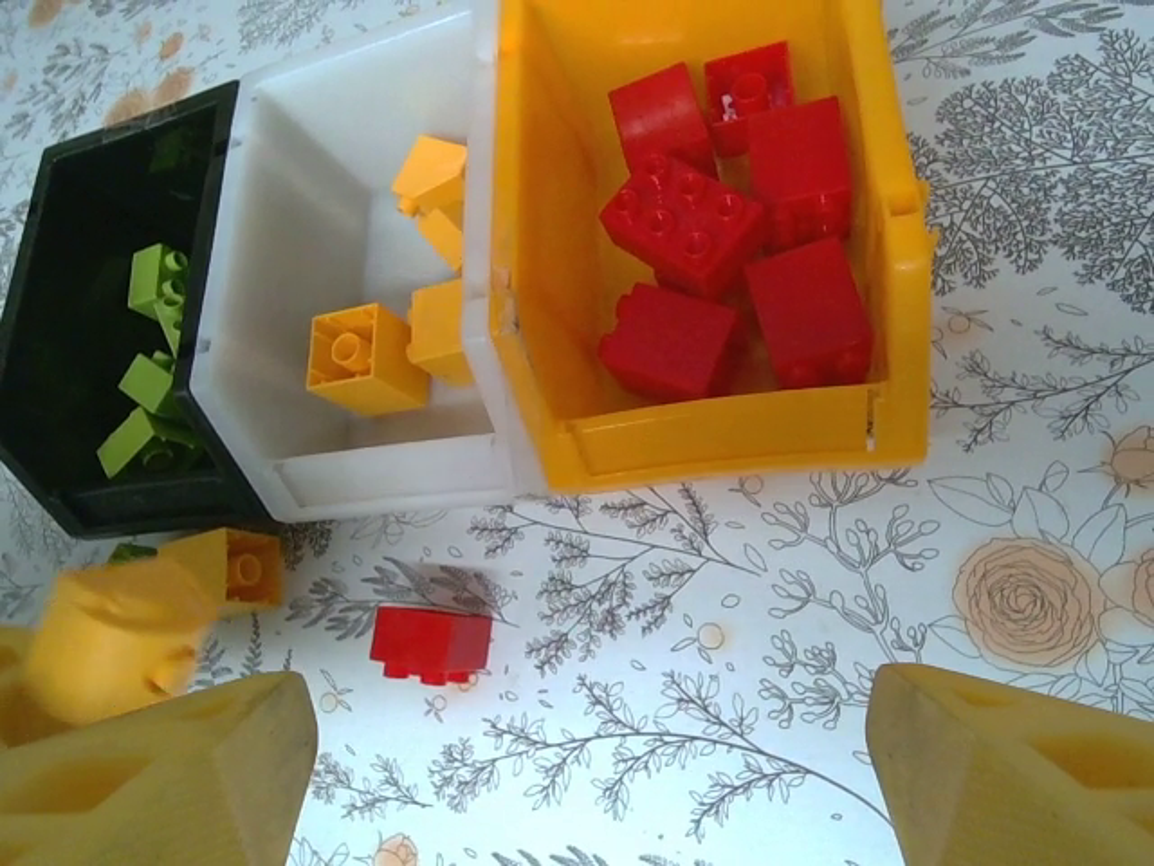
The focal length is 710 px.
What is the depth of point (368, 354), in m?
0.28
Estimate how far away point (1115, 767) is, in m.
0.07
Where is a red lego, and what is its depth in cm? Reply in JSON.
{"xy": [803, 289], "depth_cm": 22.7}
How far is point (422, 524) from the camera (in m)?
0.29
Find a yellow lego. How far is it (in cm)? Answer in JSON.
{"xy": [363, 370], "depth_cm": 28.1}
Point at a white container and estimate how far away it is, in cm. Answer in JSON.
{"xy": [314, 239], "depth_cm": 31.1}
